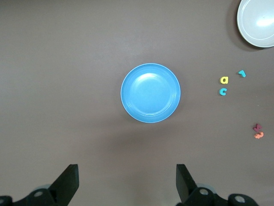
* **left-right and up-down from the tool axis to the blue plate at (150, 92):** 2 inches to the right, then 3 inches up.
* **gripper advance to level with the blue plate at (150, 92):** 16 inches.
